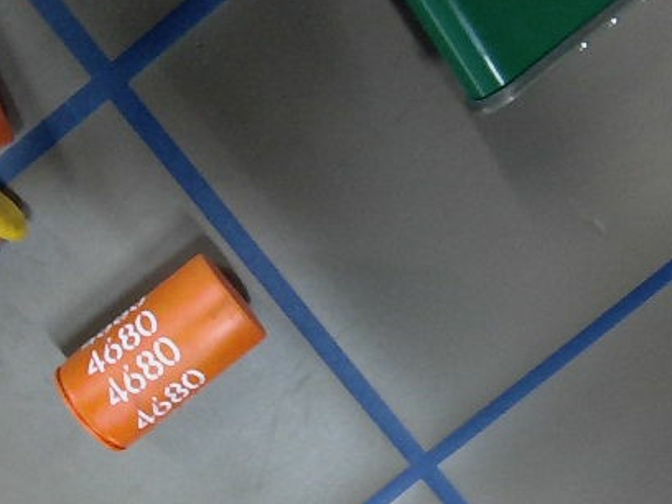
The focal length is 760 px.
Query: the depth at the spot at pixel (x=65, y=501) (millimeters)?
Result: 350 millimeters.
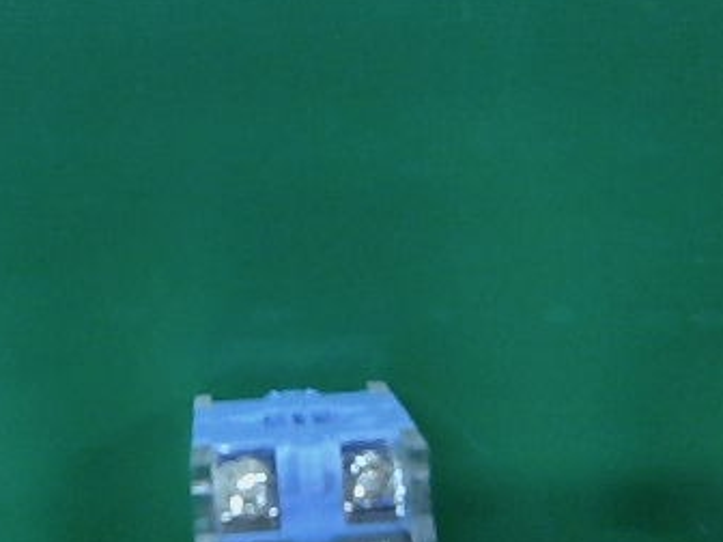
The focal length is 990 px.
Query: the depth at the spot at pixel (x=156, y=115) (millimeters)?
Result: 139 millimeters.
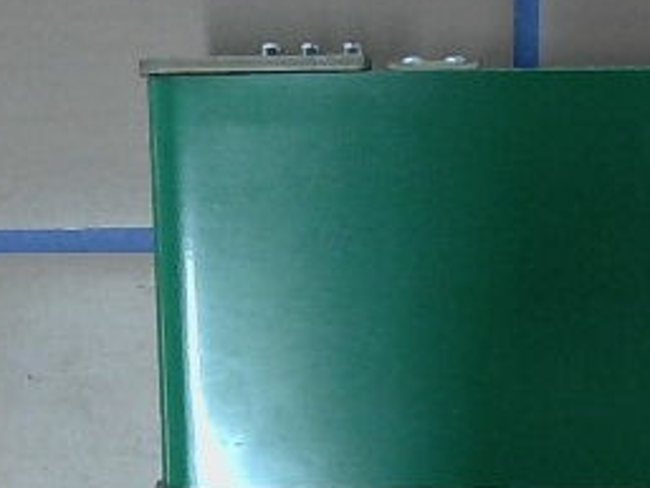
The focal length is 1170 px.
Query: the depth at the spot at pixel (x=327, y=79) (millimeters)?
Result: 414 millimeters.
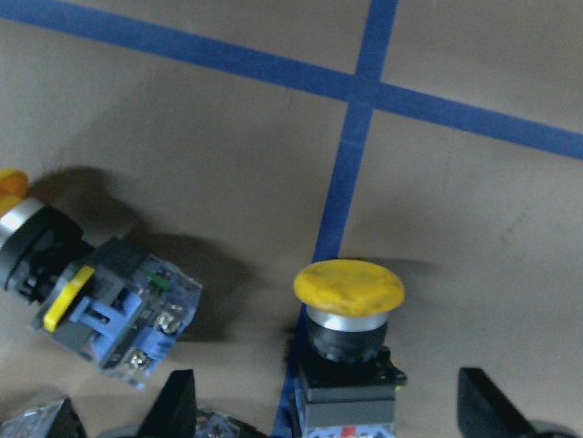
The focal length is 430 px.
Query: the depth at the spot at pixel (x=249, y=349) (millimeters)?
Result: 177 millimeters.
